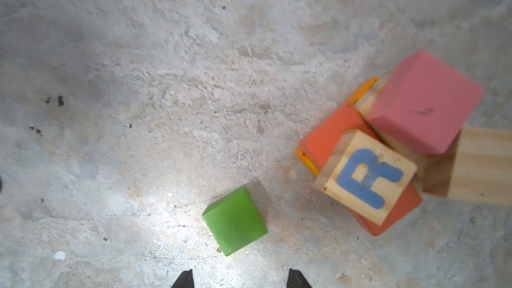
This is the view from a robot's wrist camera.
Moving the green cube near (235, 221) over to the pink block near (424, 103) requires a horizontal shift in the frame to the right.
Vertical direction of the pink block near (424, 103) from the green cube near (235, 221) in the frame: up
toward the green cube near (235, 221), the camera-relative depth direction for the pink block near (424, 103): farther
